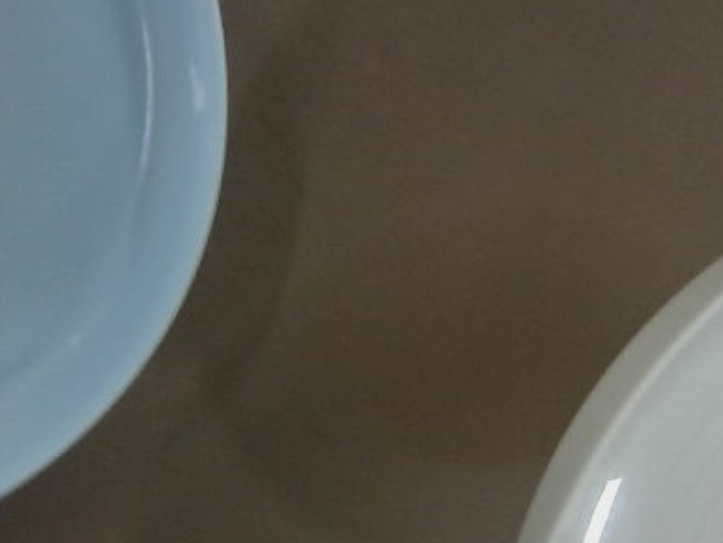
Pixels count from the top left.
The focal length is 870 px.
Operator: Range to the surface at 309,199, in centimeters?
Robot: 19.4 cm
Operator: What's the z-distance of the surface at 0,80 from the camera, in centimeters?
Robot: 15.9 cm
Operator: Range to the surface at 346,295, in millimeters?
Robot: 204 mm
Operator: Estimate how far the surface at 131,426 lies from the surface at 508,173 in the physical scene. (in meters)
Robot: 0.104 m
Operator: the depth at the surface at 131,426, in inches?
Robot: 7.9 in
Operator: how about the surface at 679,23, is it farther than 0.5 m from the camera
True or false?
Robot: false
